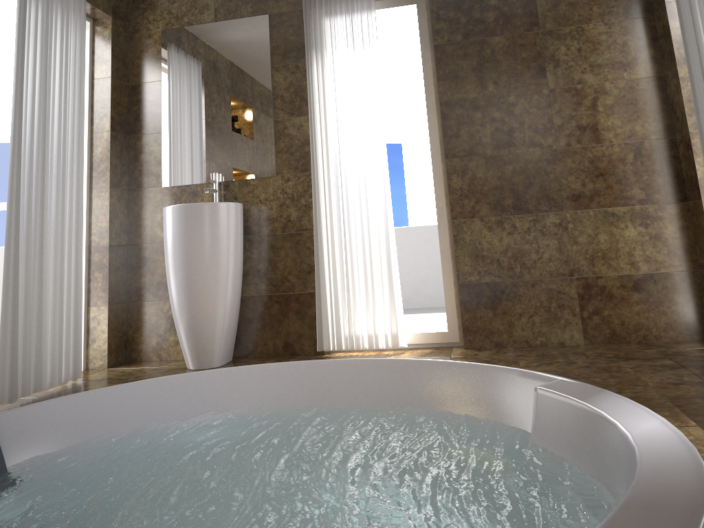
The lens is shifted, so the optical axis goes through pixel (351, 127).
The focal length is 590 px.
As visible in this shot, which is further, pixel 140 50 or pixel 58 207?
pixel 140 50

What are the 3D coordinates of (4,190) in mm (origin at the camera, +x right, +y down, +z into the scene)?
(-2176, 397, 3720)

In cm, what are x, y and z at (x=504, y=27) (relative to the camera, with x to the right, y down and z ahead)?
(92, -60, 359)

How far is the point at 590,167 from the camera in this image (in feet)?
11.0

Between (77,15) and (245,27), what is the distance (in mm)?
1008

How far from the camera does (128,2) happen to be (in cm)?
415

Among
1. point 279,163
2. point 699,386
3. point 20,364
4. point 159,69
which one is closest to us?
point 699,386

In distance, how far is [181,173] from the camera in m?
3.83

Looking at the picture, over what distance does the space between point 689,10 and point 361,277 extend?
2.20 m

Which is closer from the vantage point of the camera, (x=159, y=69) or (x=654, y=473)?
(x=654, y=473)

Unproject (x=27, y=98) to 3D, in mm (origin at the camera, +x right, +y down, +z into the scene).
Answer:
(-1667, -148, 3056)

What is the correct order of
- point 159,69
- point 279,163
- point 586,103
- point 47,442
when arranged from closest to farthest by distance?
point 47,442, point 586,103, point 279,163, point 159,69

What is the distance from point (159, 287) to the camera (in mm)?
3730

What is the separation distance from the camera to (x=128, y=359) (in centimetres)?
368

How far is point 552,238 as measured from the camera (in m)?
3.32

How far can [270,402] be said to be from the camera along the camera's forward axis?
2.04m

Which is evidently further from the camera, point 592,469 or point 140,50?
point 140,50

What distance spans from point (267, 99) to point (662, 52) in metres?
2.35

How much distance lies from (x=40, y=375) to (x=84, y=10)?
205 centimetres

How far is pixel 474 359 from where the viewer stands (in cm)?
302

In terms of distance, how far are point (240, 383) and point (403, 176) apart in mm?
17923

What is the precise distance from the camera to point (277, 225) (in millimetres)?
3649

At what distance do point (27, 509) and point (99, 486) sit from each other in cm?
15
